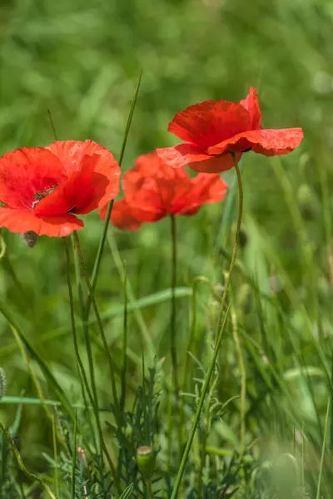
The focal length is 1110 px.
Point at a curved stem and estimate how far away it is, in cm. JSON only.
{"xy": [216, 343], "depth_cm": 54.1}
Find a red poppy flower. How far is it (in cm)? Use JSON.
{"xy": [225, 135], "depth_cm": 54.6}
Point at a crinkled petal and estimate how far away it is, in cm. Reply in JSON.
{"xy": [261, 141], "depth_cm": 53.0}
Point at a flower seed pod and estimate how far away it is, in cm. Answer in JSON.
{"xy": [146, 461], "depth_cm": 53.4}
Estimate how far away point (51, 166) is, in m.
0.551
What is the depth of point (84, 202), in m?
0.544
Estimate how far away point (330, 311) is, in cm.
84.7
